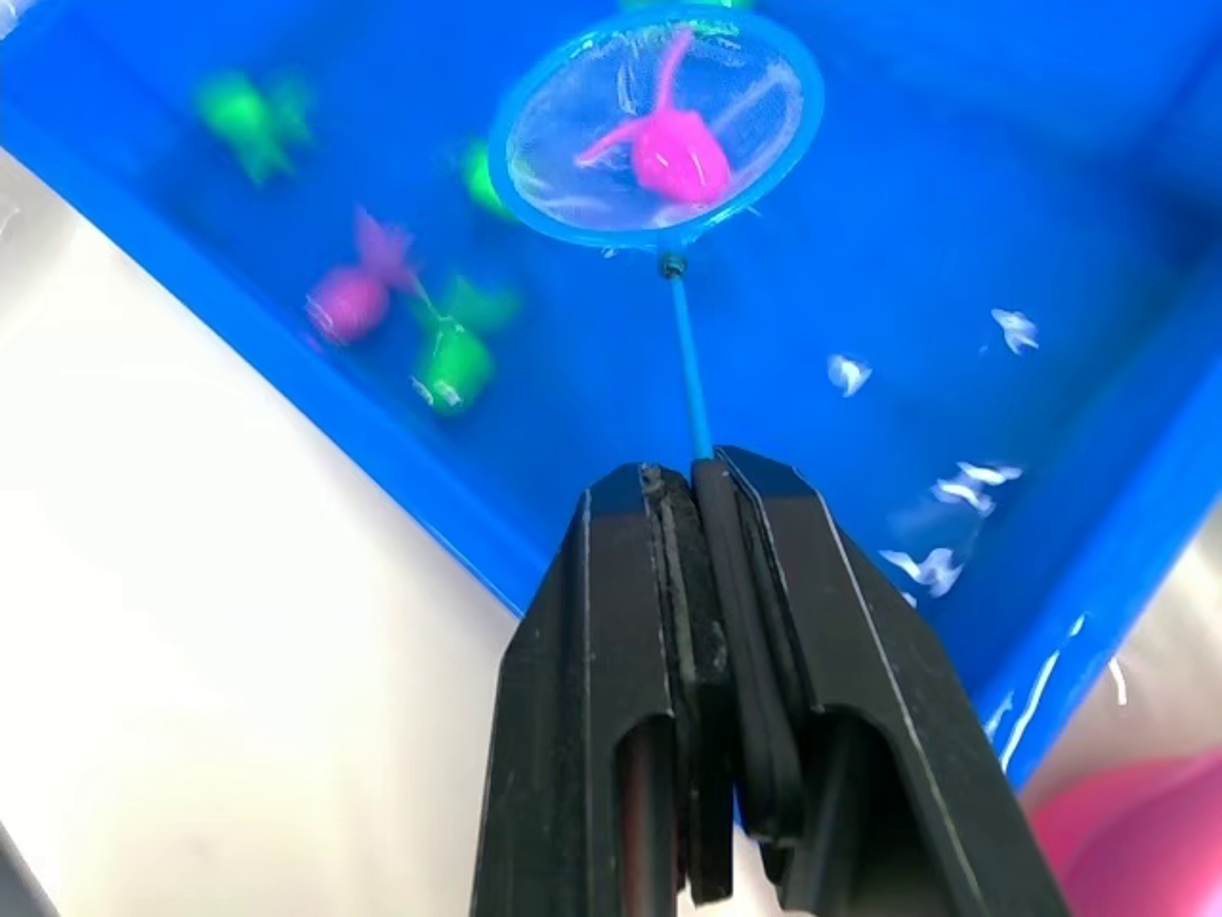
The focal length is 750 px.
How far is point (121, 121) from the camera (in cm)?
22.4
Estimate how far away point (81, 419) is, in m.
0.260
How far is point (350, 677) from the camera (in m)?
0.210
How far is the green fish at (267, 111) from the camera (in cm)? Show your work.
Physical size: about 3.3 cm
Opposite edges: (227, 145), (300, 85)
Size in the image = sqrt((300 - 227)^2 + (145 - 85)^2) = 94 px
Distance = focal length * physical size / size in the image = 750 * 3.3 / 94 = 26.3 cm
